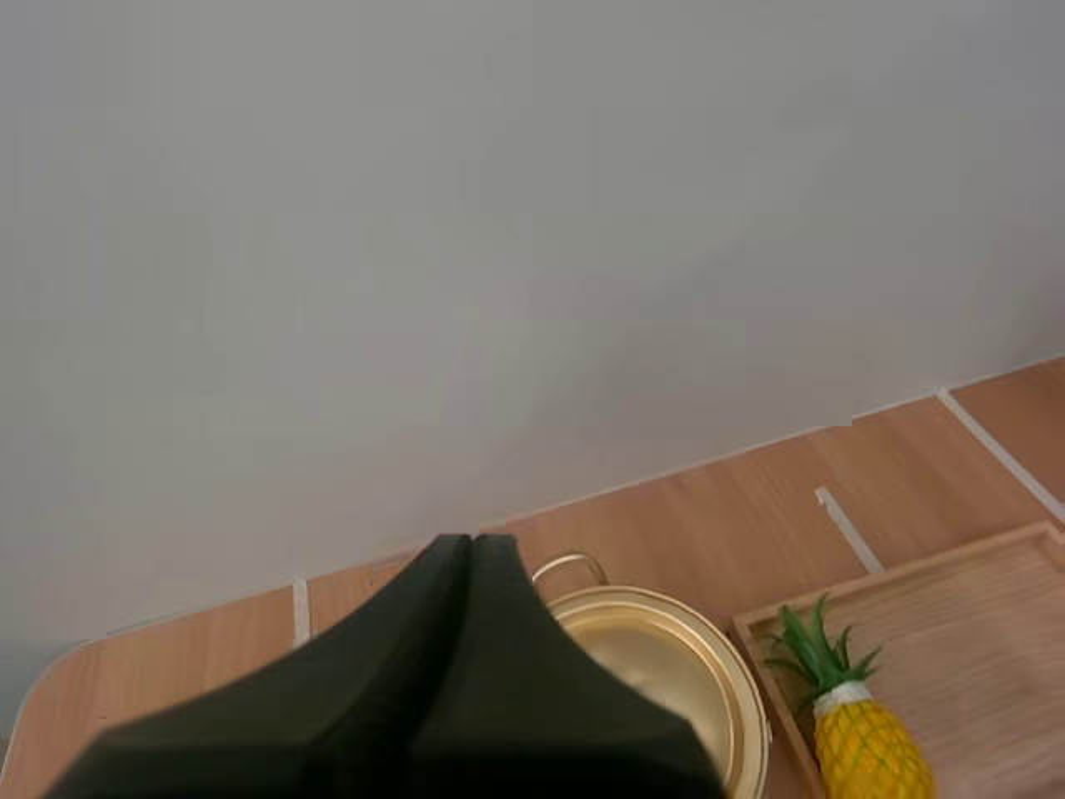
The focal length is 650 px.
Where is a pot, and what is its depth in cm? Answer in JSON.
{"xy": [666, 666], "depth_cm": 40.7}
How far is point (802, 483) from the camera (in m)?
0.57
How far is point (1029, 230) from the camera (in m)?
0.47
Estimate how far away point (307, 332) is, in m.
0.36
